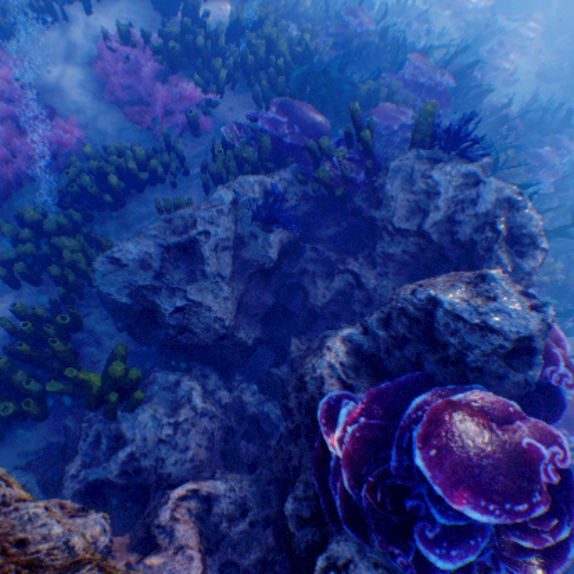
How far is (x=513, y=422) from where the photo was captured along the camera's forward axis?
10.1 ft

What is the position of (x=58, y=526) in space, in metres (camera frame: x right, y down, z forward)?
(-0.97, 1.02, 1.72)

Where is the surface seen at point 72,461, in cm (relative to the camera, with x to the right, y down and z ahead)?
(-211, 172, 402)

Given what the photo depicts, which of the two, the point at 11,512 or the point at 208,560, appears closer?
the point at 11,512

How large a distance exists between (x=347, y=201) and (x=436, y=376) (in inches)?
122

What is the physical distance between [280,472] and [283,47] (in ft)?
22.8

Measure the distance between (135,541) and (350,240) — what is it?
4177mm

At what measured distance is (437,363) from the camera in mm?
3603

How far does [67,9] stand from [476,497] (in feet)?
33.7

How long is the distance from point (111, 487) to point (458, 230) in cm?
428

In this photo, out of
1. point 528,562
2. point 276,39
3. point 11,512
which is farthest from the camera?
point 276,39

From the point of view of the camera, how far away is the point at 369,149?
568 cm

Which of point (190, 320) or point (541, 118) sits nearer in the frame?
point (190, 320)

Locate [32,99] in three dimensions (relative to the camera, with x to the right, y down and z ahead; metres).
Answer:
(-4.40, -3.22, 7.38)

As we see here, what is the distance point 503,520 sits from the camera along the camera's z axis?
254 centimetres

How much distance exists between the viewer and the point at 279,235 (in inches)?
206

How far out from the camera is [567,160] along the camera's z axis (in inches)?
454

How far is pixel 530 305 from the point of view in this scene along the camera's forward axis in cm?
352

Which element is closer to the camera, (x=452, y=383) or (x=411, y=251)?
(x=452, y=383)

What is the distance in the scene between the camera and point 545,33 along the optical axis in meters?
18.0

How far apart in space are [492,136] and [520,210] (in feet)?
18.7

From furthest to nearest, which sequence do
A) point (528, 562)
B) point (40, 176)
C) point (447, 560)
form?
point (40, 176) > point (528, 562) > point (447, 560)

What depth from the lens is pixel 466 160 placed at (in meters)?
5.27
